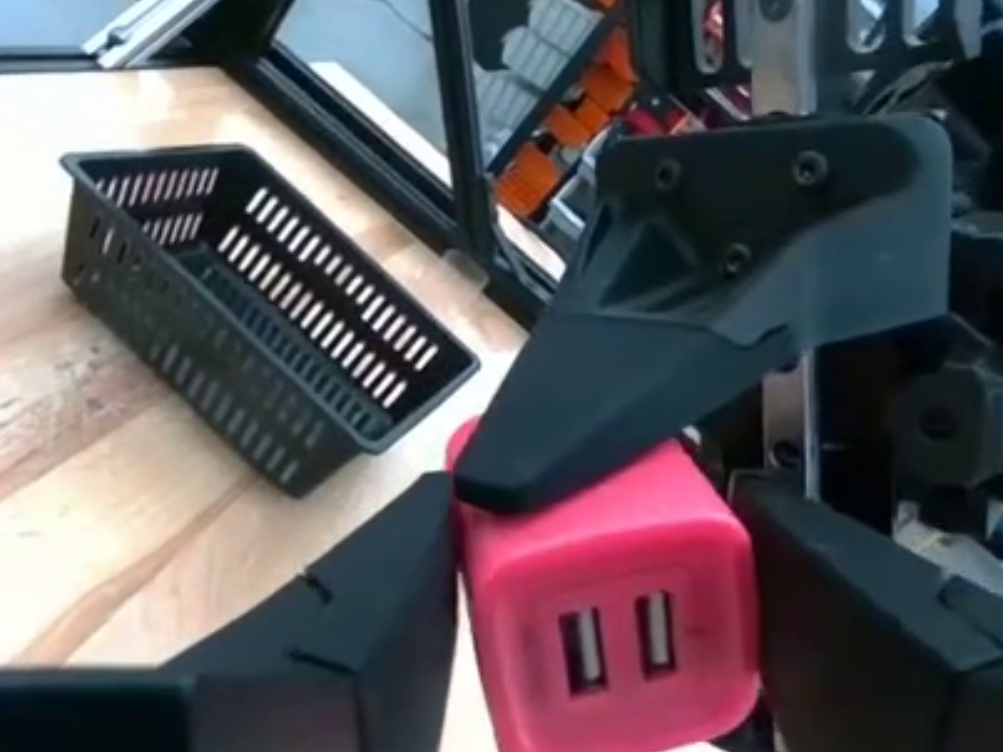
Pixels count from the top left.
In the real world, how wide is the red plug-like block located at (608, 576) (millimetres)?
Approx. 32 mm.
distance camera the red plug-like block located at (608, 576)
I need it in millimetres.
Approx. 87 mm.
